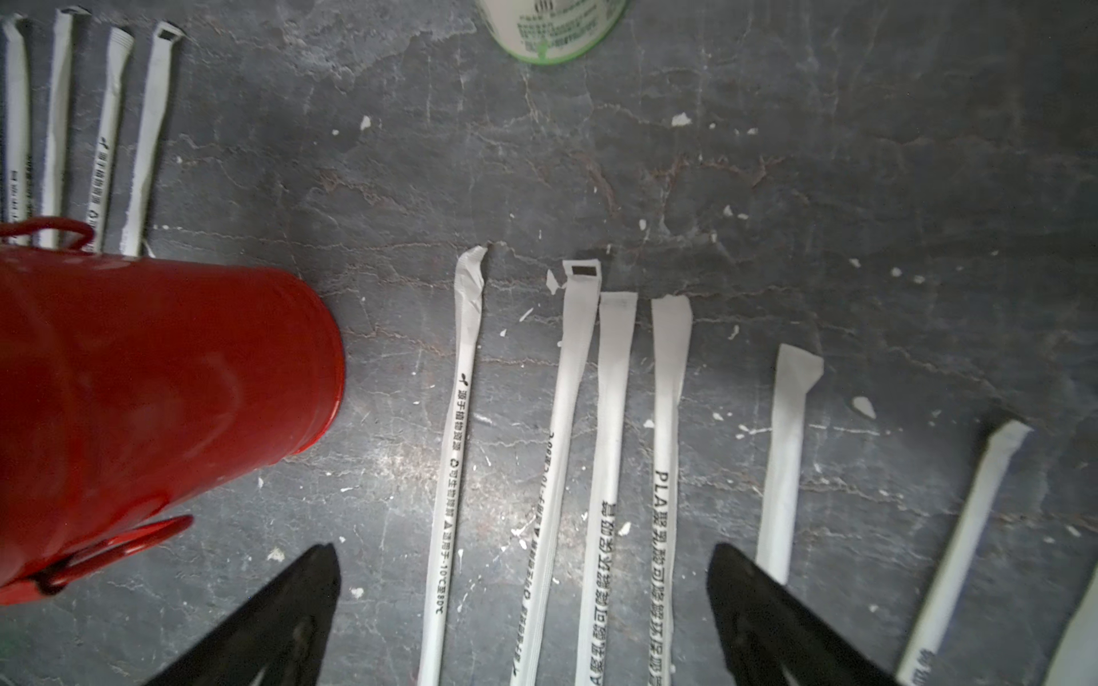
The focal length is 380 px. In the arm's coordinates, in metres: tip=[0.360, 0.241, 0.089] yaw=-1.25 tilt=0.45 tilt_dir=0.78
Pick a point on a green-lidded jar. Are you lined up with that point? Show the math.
Green-lidded jar: pixel (546, 32)
Going straight down, the gripper lands at: (567, 459)
Error right in the picture ≈ -0.007 m
Error up in the picture ≈ 0.151 m
Picture right, in the arm's axes = (cos(yaw), sin(yaw)) = (cos(-1.25), sin(-1.25)) = (0.315, -0.949)
Picture up, in the arm's axes = (-sin(yaw), cos(yaw)) = (0.949, 0.315)
Move = error right · picture right + error up · picture up = -0.007 · (0.315, -0.949) + 0.151 · (0.949, 0.315) = (0.141, 0.054) m
New position = tip + move = (0.360, 0.241) + (0.141, 0.054) = (0.501, 0.295) m
Length of the move = √(0.141² + 0.054²) = 0.151 m
Lined up (within 0.02 m)? 0.151 ≥ 0.02, so no
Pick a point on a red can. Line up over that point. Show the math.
Red can: pixel (173, 367)
Going straight down, the gripper lands at: (567, 459)
Error right in the picture ≈ -0.116 m
Error up in the picture ≈ 0.041 m
Picture right, in the arm's axes = (cos(yaw), sin(yaw)) = (cos(-1.25), sin(-1.25)) = (0.315, -0.949)
Picture up, in the arm's axes = (-sin(yaw), cos(yaw)) = (0.949, 0.315)
Move = error right · picture right + error up · picture up = -0.116 · (0.315, -0.949) + 0.041 · (0.949, 0.315) = (0.002, 0.123) m
New position = tip + move = (0.360, 0.241) + (0.002, 0.123) = (0.362, 0.364) m
Length of the move = √(0.002² + 0.123²) = 0.123 m
Lined up before the move (within 0.02 m)? 0.123 ≥ 0.02, so no
